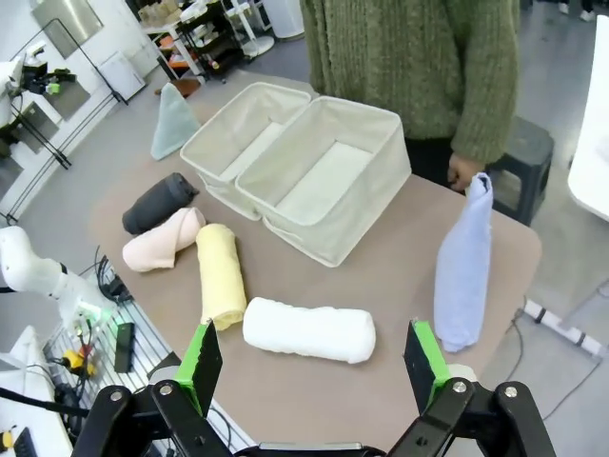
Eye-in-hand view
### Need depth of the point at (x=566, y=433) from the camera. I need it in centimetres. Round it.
93 cm

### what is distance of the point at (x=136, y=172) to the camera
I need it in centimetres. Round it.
105 cm

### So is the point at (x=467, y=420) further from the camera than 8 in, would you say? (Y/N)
N

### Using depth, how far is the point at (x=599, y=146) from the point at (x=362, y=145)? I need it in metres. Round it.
0.59 m

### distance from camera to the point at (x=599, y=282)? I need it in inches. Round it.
46 in

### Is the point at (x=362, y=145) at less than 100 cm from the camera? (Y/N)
Y

